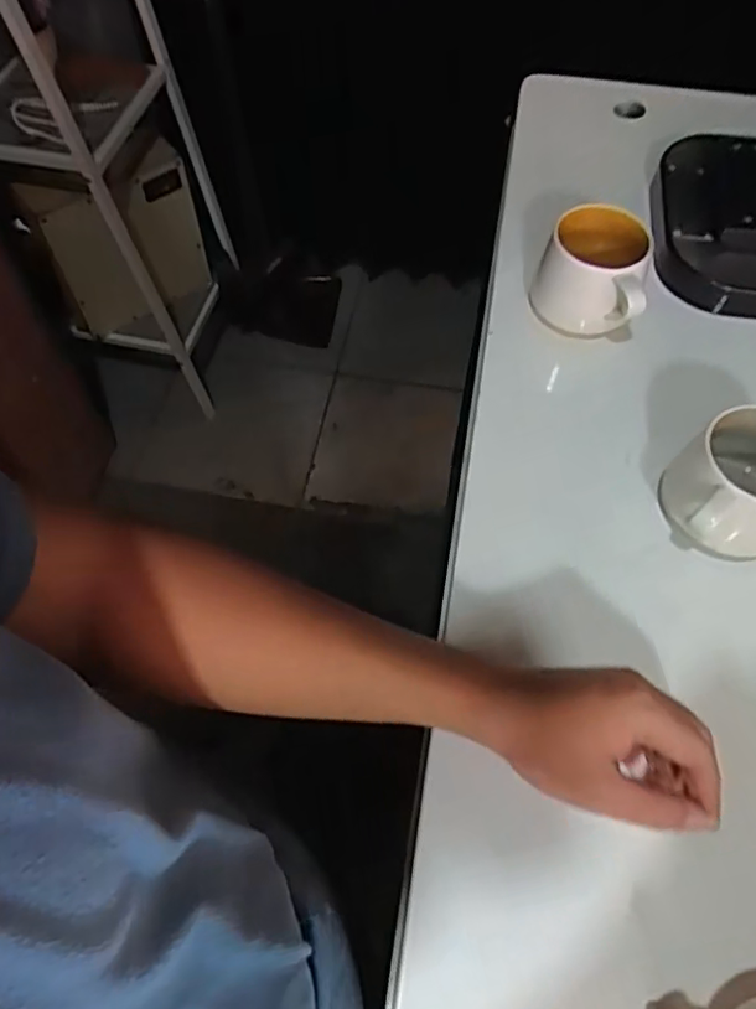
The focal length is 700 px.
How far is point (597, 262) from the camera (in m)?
0.55
